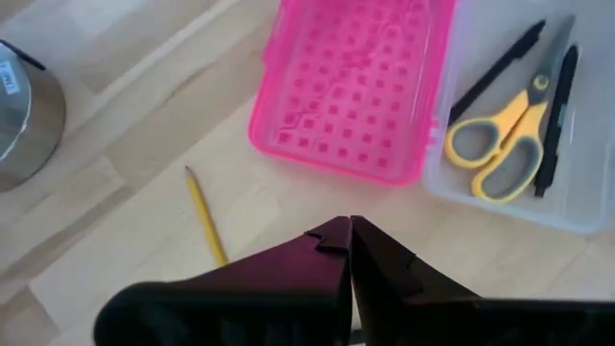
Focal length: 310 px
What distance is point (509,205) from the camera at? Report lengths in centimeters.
Approximately 24 cm.
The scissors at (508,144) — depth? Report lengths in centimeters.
Approximately 25 cm.
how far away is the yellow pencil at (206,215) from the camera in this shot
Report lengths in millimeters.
Approximately 243 mm.
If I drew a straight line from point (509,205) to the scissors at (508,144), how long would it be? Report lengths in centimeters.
Approximately 5 cm.
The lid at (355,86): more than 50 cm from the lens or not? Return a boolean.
False
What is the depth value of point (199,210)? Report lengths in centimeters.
Approximately 24 cm.
